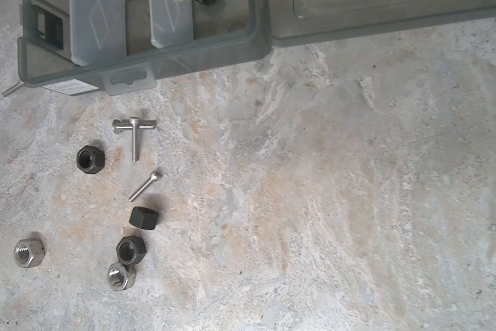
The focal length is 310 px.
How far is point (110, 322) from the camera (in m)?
0.280
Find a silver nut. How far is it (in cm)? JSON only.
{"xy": [29, 248], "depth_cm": 29.4}
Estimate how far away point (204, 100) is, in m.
0.256
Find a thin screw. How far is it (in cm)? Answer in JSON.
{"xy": [157, 174], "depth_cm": 26.2}
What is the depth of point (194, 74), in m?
0.259
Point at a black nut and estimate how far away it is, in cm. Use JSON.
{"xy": [92, 157], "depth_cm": 28.6}
